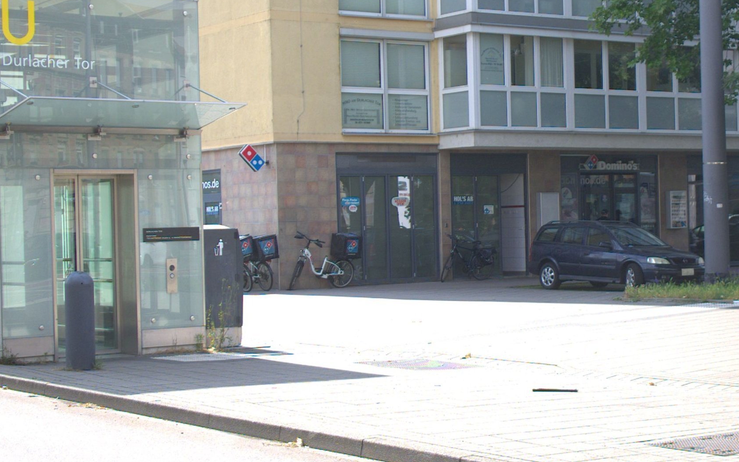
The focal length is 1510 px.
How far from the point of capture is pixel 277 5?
1326 inches

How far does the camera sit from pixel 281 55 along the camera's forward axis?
3354cm

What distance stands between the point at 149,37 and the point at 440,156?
1873 cm

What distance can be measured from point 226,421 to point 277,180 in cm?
2247

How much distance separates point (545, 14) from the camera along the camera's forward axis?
118 feet

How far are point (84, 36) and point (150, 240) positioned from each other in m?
2.46

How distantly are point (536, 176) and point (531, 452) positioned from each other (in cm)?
2814

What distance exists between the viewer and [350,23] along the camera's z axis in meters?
34.5

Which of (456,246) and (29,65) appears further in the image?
(456,246)

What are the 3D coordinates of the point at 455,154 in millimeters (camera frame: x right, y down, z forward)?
(2069, -1810, 36135)

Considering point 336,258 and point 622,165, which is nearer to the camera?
point 336,258

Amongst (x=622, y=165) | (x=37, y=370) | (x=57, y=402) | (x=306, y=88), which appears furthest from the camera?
(x=622, y=165)

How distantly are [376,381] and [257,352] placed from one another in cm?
409

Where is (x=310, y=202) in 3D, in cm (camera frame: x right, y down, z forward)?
(-131, -65, 3396)

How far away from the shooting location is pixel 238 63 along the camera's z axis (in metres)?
35.2

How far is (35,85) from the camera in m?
16.9

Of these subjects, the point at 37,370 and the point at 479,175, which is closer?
the point at 37,370

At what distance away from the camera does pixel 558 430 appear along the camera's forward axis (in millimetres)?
11140

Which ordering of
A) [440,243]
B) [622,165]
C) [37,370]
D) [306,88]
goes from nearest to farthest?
[37,370], [306,88], [440,243], [622,165]

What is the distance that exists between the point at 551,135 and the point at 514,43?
2404 millimetres

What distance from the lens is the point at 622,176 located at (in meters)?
40.6

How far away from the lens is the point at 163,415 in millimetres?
12407

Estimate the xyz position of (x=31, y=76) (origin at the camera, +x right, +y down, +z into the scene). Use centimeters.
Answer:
(-376, -171, 1679)
